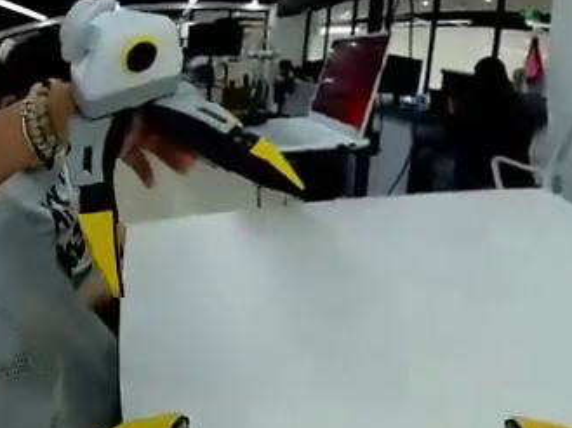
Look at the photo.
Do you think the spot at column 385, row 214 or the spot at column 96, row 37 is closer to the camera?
the spot at column 96, row 37
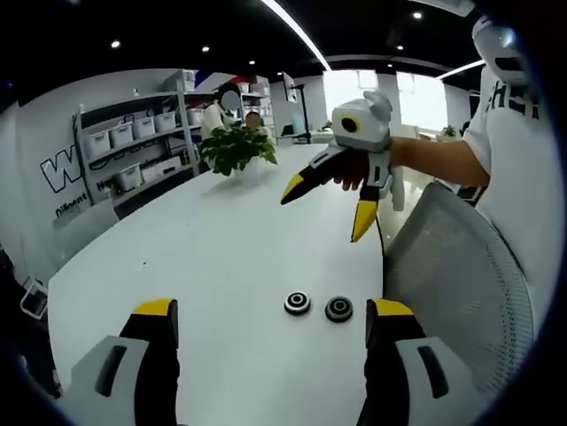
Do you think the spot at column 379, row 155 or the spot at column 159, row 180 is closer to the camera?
the spot at column 379, row 155
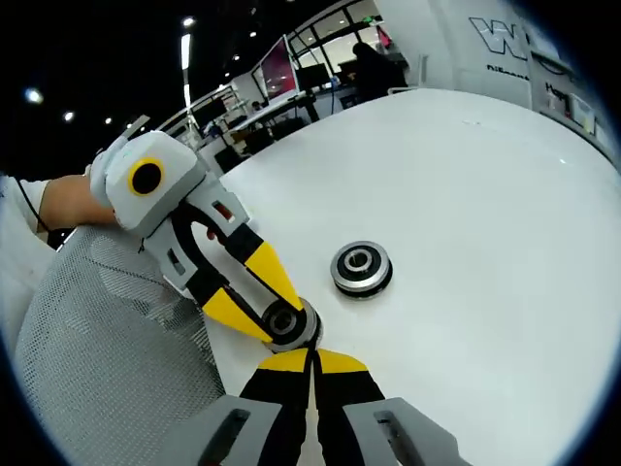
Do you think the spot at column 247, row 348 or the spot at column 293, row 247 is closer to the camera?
the spot at column 247, row 348
